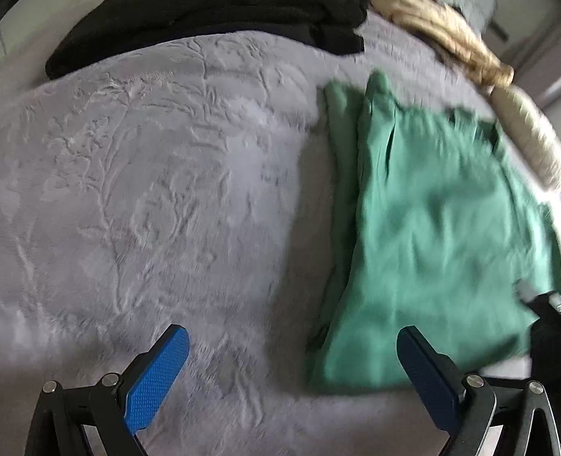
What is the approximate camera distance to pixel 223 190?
0.705 feet

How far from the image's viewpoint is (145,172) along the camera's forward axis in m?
0.199

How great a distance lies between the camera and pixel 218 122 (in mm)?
235

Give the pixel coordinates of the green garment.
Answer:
(430, 241)

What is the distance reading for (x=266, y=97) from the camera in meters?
0.261

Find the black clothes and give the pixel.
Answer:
(207, 9)

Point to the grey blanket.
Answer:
[126, 220]

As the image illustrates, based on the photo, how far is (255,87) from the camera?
0.263 meters

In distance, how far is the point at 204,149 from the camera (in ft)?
0.726
